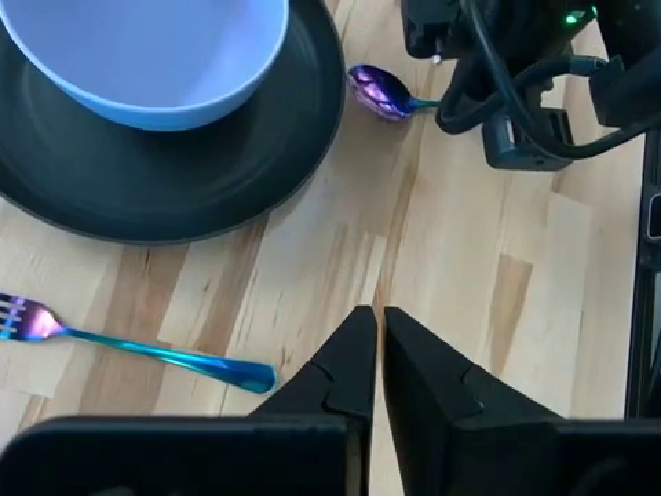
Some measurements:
Q: What's the depth of the fork at (59, 329) in this frame? In centimeters, please. Just the number.
A: 27.1
Q: Tell me: the spot at (369, 65) or the spot at (4, 208), which is nearer the camera?
A: spot at (4, 208)
Q: Looking at this photo, is the spot at (590, 171) farther from the camera than the spot at (163, 295)?
A: yes
Q: Looking at this photo, would you say the spot at (625, 279) is nearer to the camera than the spot at (273, 251)?
A: no
